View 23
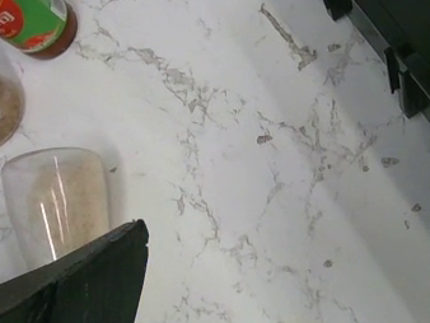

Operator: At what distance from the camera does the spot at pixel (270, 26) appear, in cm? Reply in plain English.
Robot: Its depth is about 36.0 centimeters.
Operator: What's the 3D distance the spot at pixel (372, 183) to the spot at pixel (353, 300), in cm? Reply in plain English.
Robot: Around 7.3 centimeters, point to point.
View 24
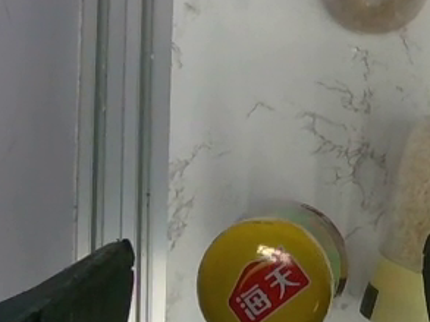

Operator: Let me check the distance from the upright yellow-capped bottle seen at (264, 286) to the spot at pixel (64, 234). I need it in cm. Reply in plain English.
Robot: About 26.5 centimeters apart.
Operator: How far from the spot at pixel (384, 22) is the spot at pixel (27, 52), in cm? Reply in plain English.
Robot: Roughly 20.0 centimeters in a straight line.
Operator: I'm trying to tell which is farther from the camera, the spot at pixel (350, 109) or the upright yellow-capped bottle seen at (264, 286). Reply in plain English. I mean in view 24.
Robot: I'd go with the spot at pixel (350, 109).
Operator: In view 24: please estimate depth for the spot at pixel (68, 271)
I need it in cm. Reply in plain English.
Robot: Roughly 12.4 centimeters.
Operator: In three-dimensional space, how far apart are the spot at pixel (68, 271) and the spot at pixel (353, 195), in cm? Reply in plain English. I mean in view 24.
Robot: They're about 22.4 centimeters apart.
